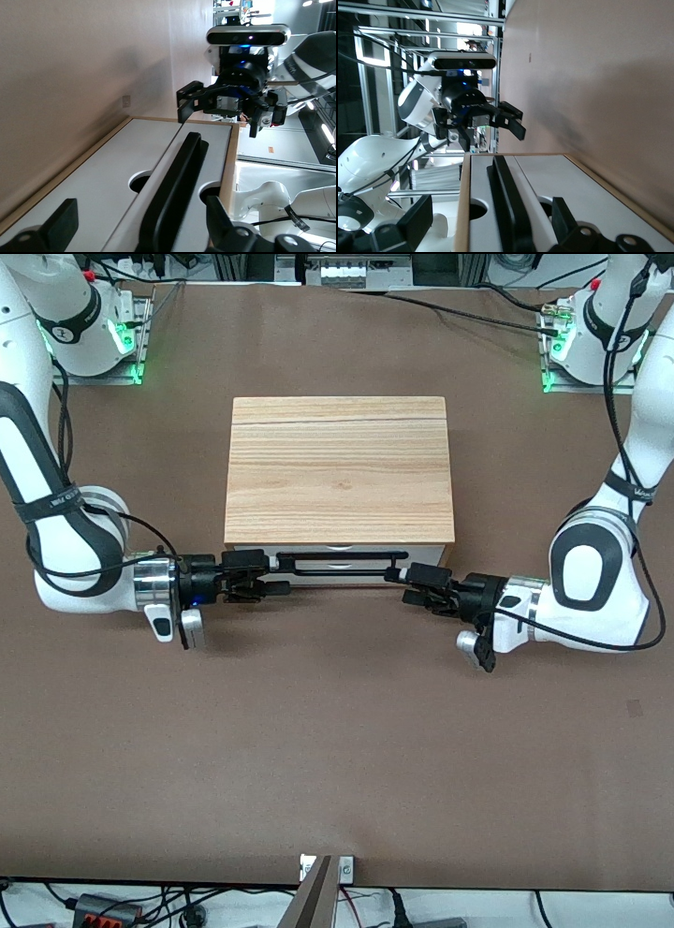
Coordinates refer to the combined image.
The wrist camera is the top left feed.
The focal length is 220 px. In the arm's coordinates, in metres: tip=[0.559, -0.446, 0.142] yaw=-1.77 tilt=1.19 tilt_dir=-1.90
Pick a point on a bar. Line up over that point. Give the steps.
Bar: pixel (173, 201)
Spot straight below the gripper: (11, 171)
Offset right in the image ~ 0.041 m
Offset up in the image ~ -0.023 m
Image right, in the arm's axes = (cos(yaw), sin(yaw)) = (cos(-1.77), sin(-1.77)) = (-0.198, -0.980)
Image up, in the arm's axes = (-sin(yaw), cos(yaw)) = (0.980, -0.198)
Move = offset right * image right + offset up * image up = 0.041 * (-0.198, -0.980) + (-0.023) * (0.980, -0.198) = (-0.031, -0.036) m
Goal = tip + move = (0.559, -0.446) + (-0.031, -0.036) = (0.528, -0.482) m
Distance to move = sqrt((-0.031)**2 + (-0.036)**2) = 0.048 m
Lined up before the move (within 0.02 m)? 0.048 >= 0.02, so no
